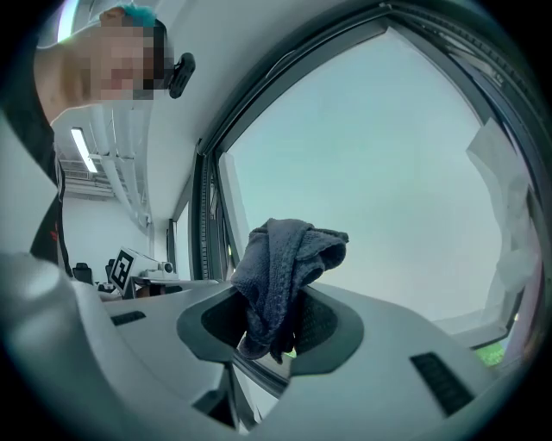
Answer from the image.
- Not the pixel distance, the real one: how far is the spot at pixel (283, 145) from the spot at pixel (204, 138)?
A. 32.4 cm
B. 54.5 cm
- A. 32.4 cm
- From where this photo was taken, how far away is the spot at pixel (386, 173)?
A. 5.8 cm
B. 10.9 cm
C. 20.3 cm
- C. 20.3 cm
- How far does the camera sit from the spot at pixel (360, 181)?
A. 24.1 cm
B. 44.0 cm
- A. 24.1 cm
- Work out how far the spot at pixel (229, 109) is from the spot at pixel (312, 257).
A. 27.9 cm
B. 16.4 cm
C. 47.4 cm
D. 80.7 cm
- C. 47.4 cm
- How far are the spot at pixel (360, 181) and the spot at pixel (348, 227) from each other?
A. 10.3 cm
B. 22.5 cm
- A. 10.3 cm
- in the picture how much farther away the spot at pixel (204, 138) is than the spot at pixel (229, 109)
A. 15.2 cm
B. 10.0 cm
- B. 10.0 cm
